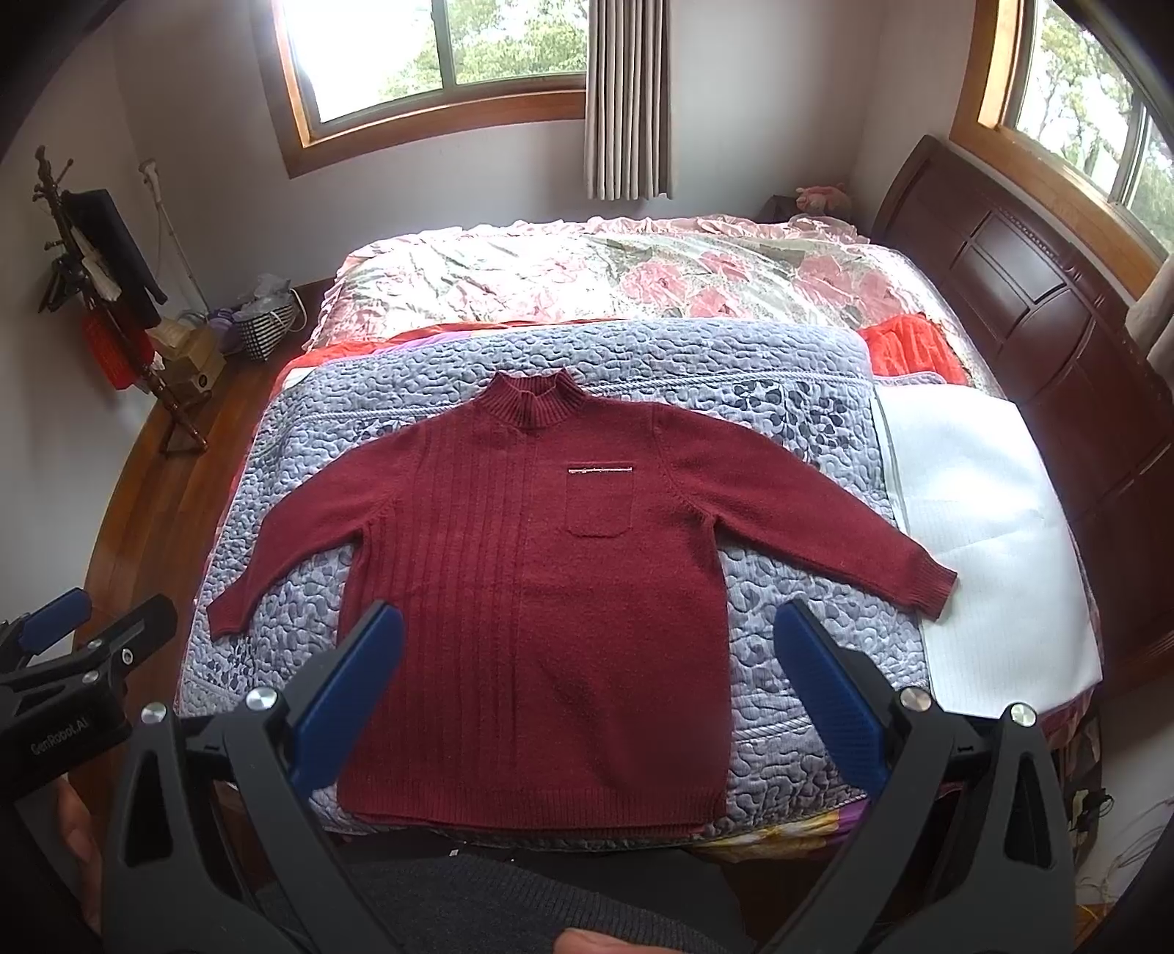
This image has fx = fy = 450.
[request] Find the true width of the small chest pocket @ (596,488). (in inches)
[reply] I'd say 3.4 in.
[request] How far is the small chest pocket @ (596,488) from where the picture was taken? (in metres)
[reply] I'd estimate 0.598 m.
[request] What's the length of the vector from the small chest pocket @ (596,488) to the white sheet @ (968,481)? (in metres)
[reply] 0.624 m
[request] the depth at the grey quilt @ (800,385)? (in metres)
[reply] Approximately 0.632 m.
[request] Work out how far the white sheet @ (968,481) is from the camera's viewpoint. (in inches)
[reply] About 21.9 in from the camera.
